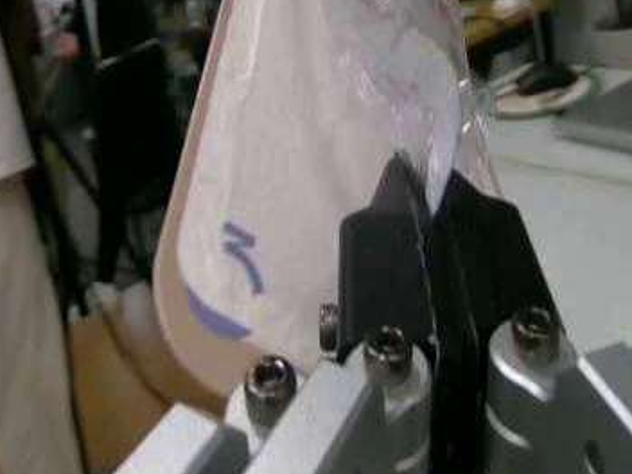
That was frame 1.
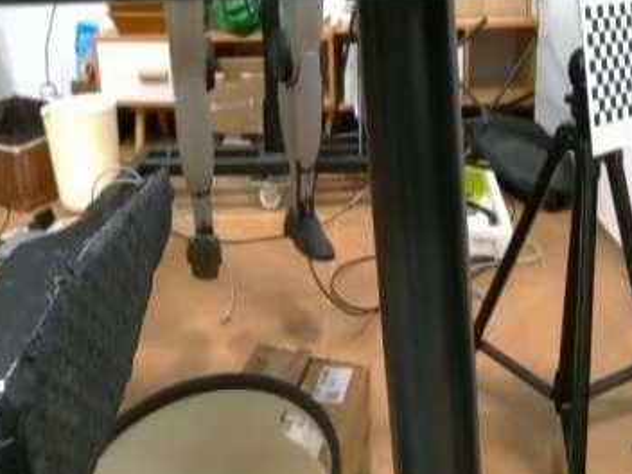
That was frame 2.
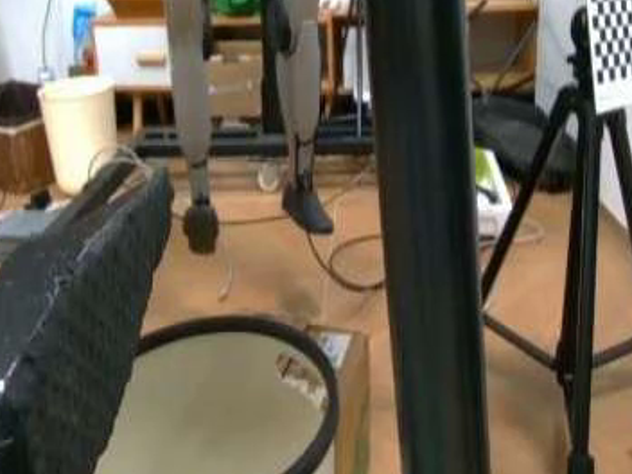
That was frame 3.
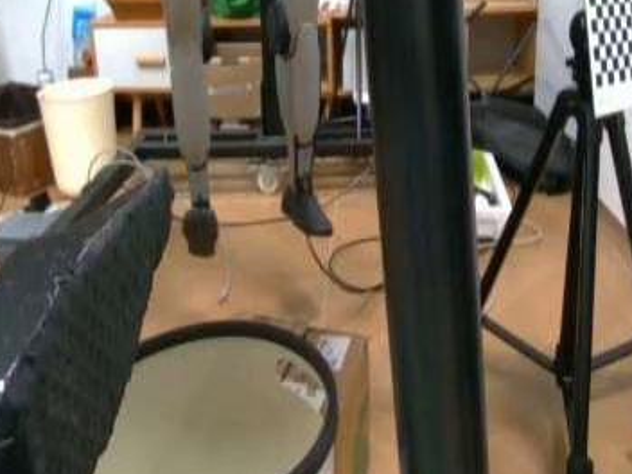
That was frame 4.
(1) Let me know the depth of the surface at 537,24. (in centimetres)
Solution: About 210.2 centimeters.
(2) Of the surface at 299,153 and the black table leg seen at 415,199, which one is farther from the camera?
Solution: The surface at 299,153.
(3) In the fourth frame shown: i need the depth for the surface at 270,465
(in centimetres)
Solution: About 56.5 centimeters.
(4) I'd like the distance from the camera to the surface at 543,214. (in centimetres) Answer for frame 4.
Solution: About 175.3 centimeters.
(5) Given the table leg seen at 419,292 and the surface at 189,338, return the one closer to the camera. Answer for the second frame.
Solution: The table leg seen at 419,292.
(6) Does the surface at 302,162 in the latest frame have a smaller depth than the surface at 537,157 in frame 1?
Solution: No.
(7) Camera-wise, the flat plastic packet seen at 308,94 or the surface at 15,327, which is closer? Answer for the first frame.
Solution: The flat plastic packet seen at 308,94.
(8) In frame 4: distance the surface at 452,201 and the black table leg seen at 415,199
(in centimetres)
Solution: About 1.8 centimeters.
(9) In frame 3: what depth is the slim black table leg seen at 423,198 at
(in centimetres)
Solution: About 26.6 centimeters.
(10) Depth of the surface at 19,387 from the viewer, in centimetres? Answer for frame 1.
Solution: About 132.4 centimeters.
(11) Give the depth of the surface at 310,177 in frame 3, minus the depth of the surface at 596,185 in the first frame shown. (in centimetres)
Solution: 63.9 centimeters.
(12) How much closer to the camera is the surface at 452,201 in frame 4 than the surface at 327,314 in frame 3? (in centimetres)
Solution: 113.9 centimeters.
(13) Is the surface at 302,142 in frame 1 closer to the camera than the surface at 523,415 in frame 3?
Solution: Yes.
